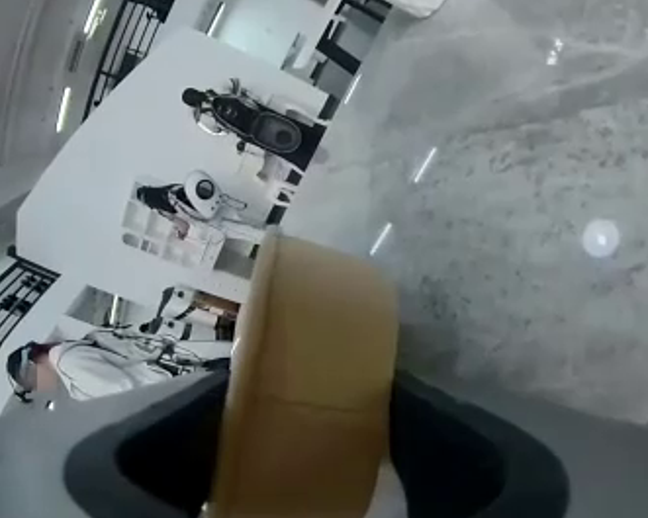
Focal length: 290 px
pixel (x=556, y=90) camera range = 0.13 m.
which nearer pixel (x=36, y=237) vs pixel (x=462, y=366) = Pixel (x=462, y=366).
pixel (x=136, y=186) distance to camera = 3.09 m.
